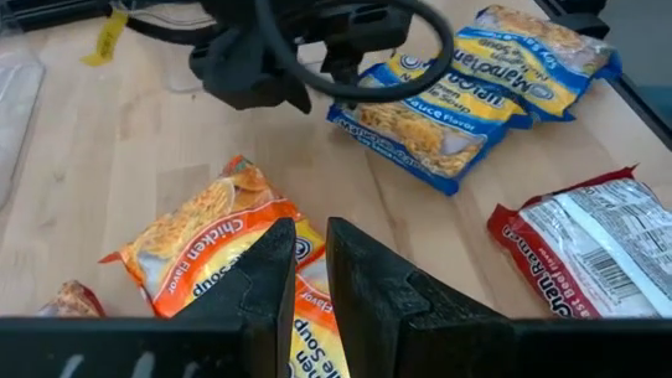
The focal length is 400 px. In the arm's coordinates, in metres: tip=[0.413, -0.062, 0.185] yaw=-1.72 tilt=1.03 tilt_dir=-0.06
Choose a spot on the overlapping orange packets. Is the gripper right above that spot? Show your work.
Overlapping orange packets: pixel (203, 227)
Where the gripper would land: (333, 370)
Offset right in the image ≈ -0.087 m
Offset up in the image ≈ 0.098 m
Image right, in the arm's axes = (cos(yaw), sin(yaw)) = (cos(-1.72), sin(-1.72)) = (-0.149, -0.989)
Image up, in the arm's axes = (-sin(yaw), cos(yaw)) = (0.989, -0.149)
Move = offset right * image right + offset up * image up = -0.087 * (-0.149, -0.989) + 0.098 * (0.989, -0.149) = (0.110, 0.071) m
New position = tip + move = (0.413, -0.062) + (0.110, 0.071) = (0.523, 0.009) m
Length of the move = sqrt(0.110^2 + 0.071^2) = 0.131 m
Lined up (within 0.02 m)? 0.131 >= 0.02, so no
